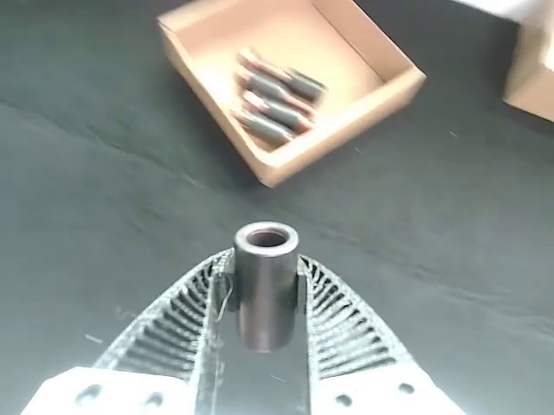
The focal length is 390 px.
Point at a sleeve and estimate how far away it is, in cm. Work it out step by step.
Pixel: (266, 299)
Endpoints: (264, 352), (266, 221)
Apparent size = √((266 − 264)² + (352 − 221)²) = 131 px
Actual size ≈ 4.4 cm
Distance from the camera = focal length × actual size / apparent size = 390 × 4.4 / 131 = 13.1 cm
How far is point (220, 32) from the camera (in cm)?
38.6
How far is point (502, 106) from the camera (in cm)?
39.9
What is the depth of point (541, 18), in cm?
40.4
